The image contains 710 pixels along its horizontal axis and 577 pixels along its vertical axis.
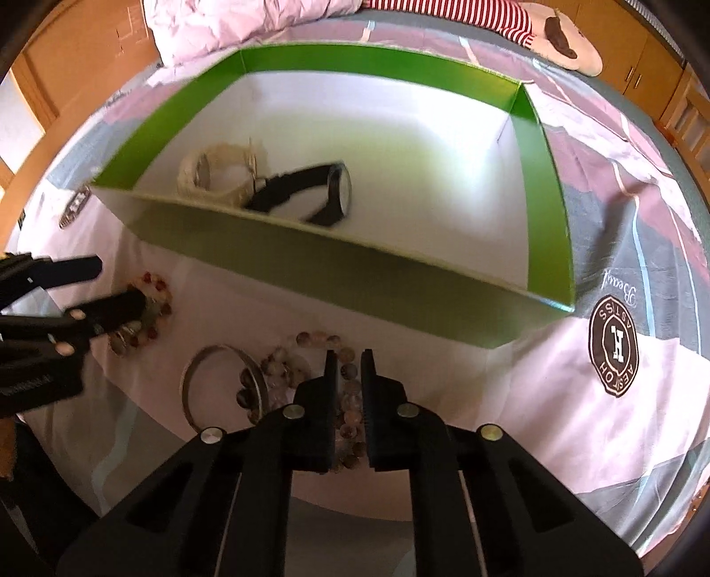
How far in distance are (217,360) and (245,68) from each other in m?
0.283

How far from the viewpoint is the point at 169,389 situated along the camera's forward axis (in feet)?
0.441

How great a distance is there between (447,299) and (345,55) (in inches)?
8.99

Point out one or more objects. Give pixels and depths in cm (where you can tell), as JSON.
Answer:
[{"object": "metal bangle", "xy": [221, 386]}, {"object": "brown bead bracelet", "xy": [306, 373]}, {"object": "black watch", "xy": [306, 190], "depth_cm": 18.6}, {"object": "cream watch", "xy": [218, 168], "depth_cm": 19.1}, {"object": "red-and-green bead bracelet", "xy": [147, 310]}, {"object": "green box", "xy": [337, 270], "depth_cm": 11.0}]

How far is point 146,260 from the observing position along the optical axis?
0.553 feet

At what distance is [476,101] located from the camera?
0.180 m

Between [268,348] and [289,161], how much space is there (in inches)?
5.72

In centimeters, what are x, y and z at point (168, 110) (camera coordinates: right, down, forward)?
(-14.9, -14.7, 15.0)

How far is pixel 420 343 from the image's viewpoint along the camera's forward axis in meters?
0.145

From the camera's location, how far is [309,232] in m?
0.088

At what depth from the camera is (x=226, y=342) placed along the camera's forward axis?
0.480 feet

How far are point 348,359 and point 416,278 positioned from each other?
68mm

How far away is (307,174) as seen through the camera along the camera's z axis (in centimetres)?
16.8

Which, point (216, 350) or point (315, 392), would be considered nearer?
point (315, 392)

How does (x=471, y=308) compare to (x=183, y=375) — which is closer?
(x=471, y=308)

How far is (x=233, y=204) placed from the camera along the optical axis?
162mm

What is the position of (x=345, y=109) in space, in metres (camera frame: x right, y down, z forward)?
(-0.005, -0.176, 0.227)

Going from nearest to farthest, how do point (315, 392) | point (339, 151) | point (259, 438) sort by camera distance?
point (259, 438), point (315, 392), point (339, 151)
